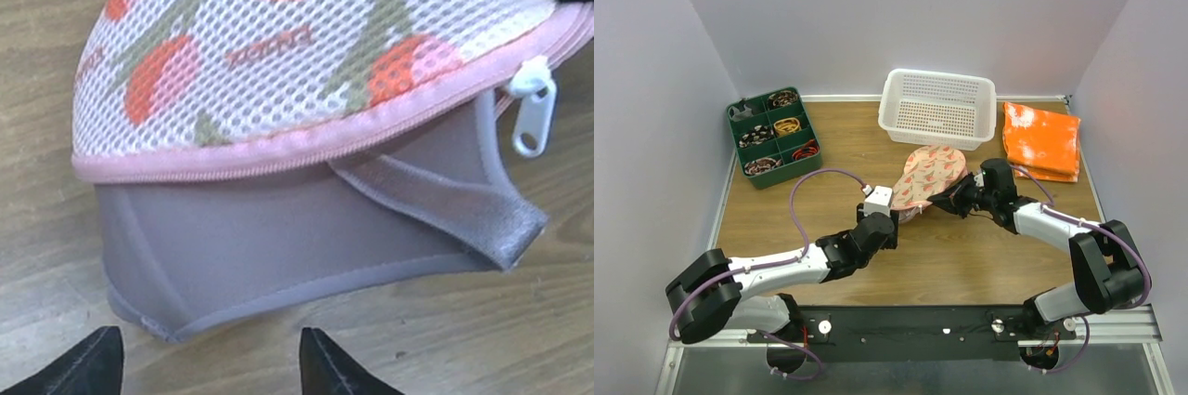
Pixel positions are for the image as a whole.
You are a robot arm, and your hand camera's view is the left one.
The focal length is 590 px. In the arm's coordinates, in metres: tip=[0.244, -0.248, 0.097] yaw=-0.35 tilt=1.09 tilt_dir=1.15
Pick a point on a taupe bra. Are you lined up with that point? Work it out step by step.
Taupe bra: at (277, 256)
Where the gripper would land if lowered vertically: (191, 361)
Gap right in the image ≈ 0.020 m
Gap up in the image ≈ 0.025 m
Image right, in the arm's axes = (cos(yaw), sin(yaw)) = (cos(-0.35), sin(-0.35)) = (0.939, -0.343)
Image up, in the arm's axes = (-sin(yaw), cos(yaw)) = (0.343, 0.939)
Move = gap right · image right + gap up · image up = 0.020 · (0.939, -0.343) + 0.025 · (0.343, 0.939) = (0.027, 0.017) m
Target = tip + move = (0.244, -0.248) + (0.027, 0.017) = (0.271, -0.231) m
Length of the move = √(0.027² + 0.017²) = 0.032 m
Lined up (within 0.02 m)? 0.032 ≥ 0.02, so no
